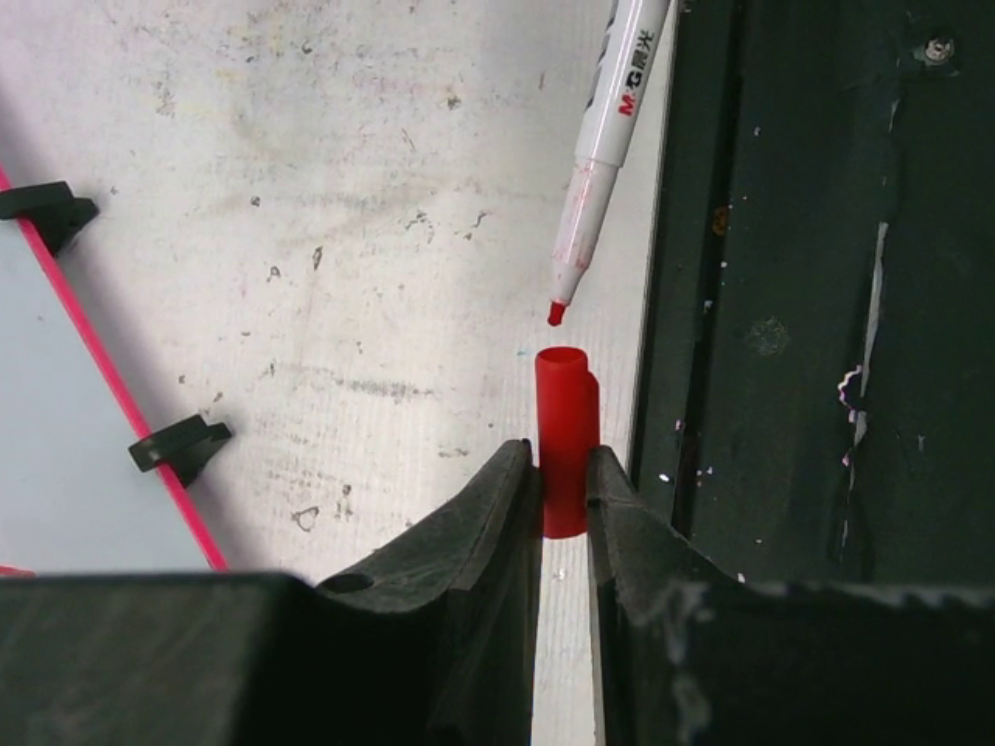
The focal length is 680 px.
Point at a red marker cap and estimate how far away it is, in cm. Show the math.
Location: (563, 437)
Edge pixels: (566, 346), (572, 536)
Apparent span = √((572 − 566)² + (536 − 346)²) = 190 px
Actual span ≈ 4.1 cm
Depth = focal length × actual span ÷ apparent span = 680 × 4.1 ÷ 190 = 14.7 cm
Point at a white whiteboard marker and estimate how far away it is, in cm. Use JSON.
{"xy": [605, 140], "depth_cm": 12.8}
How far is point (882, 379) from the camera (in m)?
0.27
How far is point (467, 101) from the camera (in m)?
0.31
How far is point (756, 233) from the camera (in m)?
0.28
